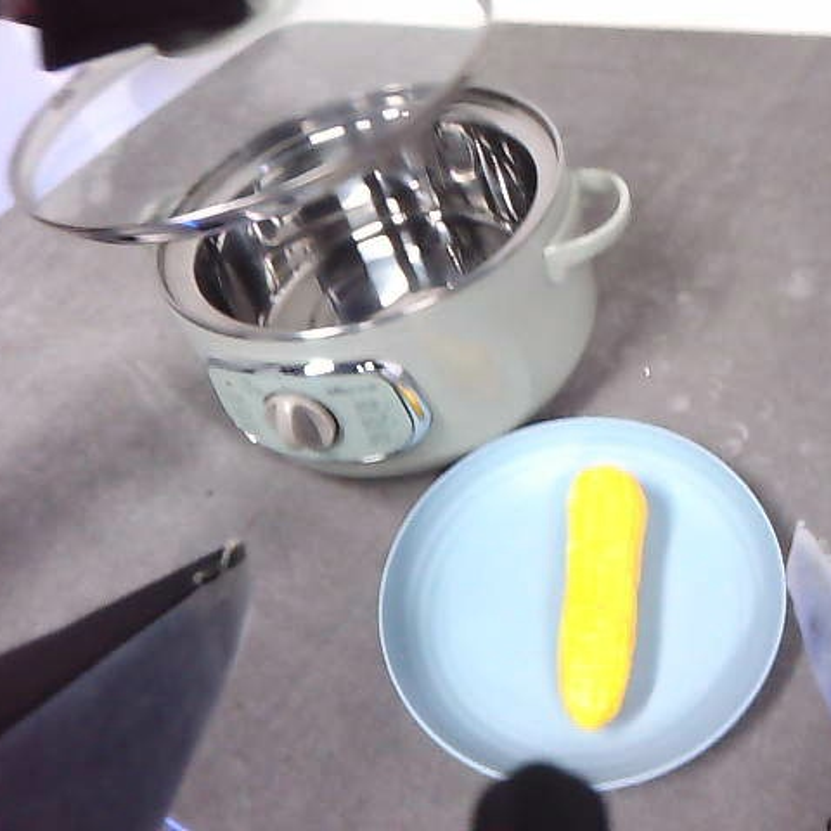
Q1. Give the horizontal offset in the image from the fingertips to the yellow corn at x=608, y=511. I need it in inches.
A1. 1.6 in right, more or less.

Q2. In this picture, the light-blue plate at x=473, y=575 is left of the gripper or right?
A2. It's left for the light-blue plate at x=473, y=575.

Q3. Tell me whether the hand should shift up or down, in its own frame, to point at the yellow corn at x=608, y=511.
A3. Go down.

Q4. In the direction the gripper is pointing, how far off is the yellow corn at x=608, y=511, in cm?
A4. 22.8 cm in the pointing direction.

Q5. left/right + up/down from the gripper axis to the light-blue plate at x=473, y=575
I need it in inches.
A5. Shift 1.1 in left and 6.3 in down.

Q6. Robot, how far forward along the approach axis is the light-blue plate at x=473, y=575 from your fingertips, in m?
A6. Still 0.242 m.

